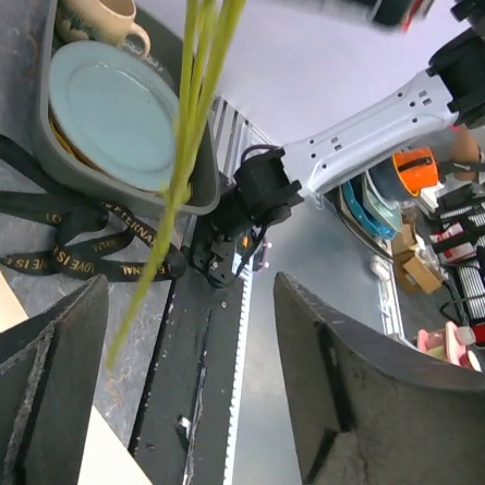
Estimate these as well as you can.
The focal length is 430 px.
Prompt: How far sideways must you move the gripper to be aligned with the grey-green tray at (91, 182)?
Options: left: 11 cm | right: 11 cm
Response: left: 11 cm

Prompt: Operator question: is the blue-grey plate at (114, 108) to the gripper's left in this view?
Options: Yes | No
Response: Yes

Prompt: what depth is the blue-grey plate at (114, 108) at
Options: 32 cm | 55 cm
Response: 55 cm

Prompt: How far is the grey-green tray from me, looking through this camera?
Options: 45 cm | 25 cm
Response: 45 cm

